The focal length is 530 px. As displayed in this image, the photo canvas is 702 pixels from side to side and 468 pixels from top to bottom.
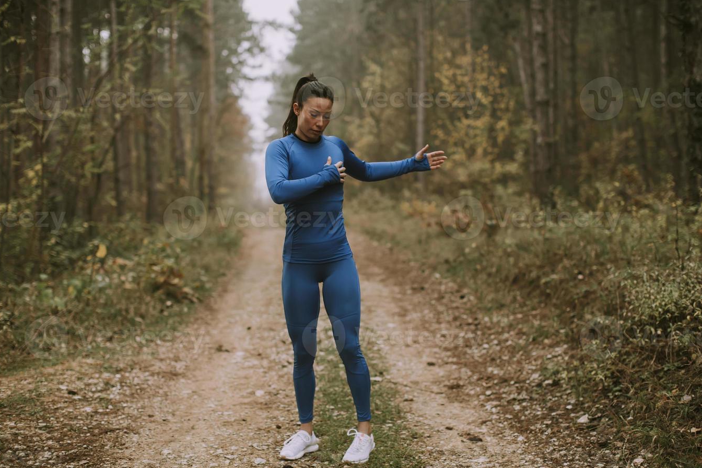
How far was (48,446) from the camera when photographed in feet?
13.1

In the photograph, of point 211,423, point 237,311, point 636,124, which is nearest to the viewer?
point 211,423

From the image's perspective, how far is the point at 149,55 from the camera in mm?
15215

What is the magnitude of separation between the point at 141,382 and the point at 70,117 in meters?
6.26

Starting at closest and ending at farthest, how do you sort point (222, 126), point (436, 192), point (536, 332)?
point (536, 332)
point (436, 192)
point (222, 126)

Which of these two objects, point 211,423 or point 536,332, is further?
point 536,332

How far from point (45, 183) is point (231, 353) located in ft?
18.7

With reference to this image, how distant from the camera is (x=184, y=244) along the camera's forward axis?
504 inches

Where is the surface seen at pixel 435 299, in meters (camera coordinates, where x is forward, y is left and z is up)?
(9.02, -1.45, -1.13)

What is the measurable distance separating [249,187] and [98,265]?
5251 cm

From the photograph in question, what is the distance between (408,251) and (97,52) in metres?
7.85

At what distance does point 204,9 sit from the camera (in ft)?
58.3

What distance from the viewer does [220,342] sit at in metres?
7.23

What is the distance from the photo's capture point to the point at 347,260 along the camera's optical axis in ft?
12.7

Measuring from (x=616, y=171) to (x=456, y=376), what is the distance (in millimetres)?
15047

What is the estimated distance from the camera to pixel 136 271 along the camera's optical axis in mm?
8843

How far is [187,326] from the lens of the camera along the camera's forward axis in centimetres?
777

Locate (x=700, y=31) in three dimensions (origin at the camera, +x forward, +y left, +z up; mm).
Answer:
(6422, -4314, 2496)

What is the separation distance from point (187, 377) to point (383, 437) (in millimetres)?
2630

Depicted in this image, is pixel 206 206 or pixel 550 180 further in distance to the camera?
pixel 206 206

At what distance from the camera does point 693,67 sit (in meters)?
6.52

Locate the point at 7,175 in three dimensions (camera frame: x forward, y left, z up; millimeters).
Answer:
(8692, 5613, 959)

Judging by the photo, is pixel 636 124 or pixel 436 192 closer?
pixel 636 124
